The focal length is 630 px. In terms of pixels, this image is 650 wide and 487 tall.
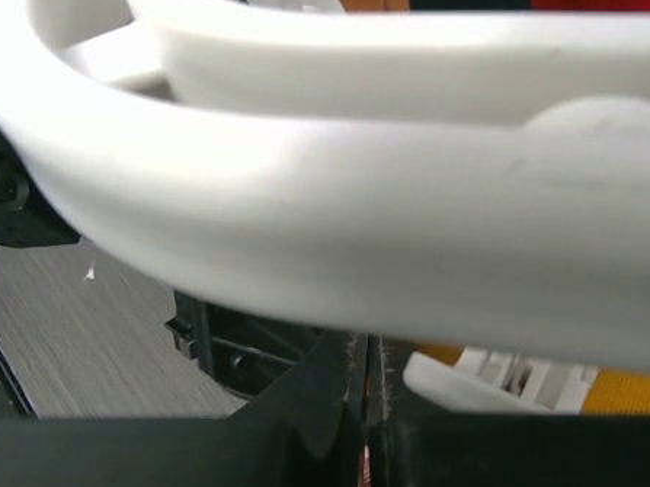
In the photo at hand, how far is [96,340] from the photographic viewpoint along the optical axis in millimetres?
581

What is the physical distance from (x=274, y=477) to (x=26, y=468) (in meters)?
0.01

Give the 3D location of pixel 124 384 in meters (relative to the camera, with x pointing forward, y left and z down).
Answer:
(0.559, 0.171, 0.121)

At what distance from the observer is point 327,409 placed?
0.266ft

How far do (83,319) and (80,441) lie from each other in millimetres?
598

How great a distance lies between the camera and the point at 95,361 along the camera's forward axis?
57.3cm

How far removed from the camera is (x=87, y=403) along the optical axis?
0.56 m

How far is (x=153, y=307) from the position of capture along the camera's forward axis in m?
0.59

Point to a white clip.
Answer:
(498,383)

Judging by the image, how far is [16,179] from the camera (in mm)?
299

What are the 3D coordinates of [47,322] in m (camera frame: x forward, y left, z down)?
(0.597, 0.252, 0.072)

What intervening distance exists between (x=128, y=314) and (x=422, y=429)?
584mm

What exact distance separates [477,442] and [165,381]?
0.55 meters

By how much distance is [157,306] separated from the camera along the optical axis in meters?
0.59

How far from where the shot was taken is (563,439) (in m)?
0.03
